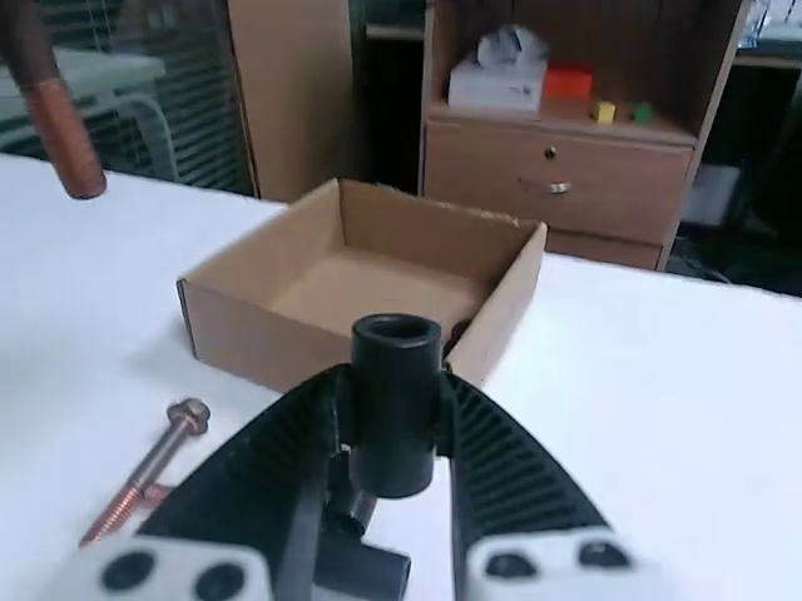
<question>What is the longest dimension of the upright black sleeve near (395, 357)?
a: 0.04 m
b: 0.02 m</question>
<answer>a: 0.04 m</answer>
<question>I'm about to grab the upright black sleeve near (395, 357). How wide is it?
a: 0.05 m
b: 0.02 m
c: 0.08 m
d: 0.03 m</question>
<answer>b: 0.02 m</answer>
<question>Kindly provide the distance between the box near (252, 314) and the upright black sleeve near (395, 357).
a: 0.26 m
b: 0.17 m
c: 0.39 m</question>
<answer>b: 0.17 m</answer>
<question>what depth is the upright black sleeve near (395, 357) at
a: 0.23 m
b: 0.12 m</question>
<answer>b: 0.12 m</answer>
